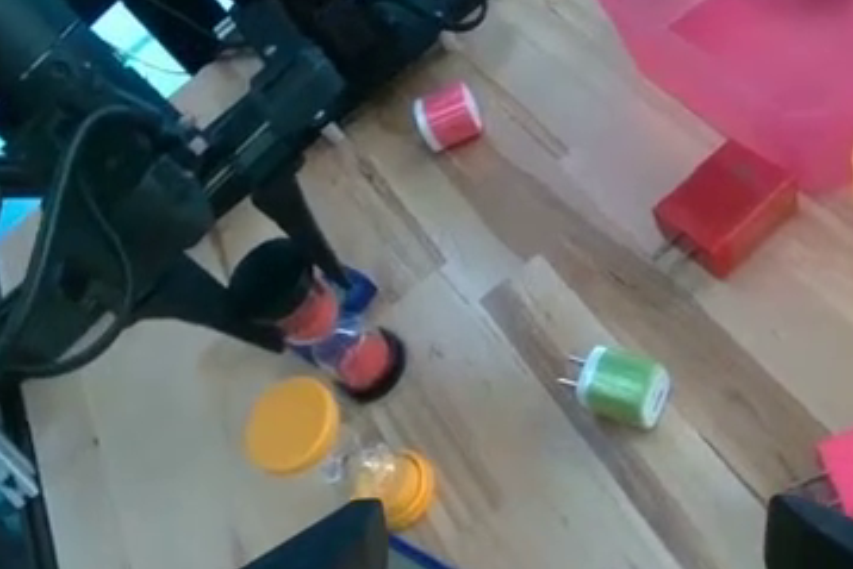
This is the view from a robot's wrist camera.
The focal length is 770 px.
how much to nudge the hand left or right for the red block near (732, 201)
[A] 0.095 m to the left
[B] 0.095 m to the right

B

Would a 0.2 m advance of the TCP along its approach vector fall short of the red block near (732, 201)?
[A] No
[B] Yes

B

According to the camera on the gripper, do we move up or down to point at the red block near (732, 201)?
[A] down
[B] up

B

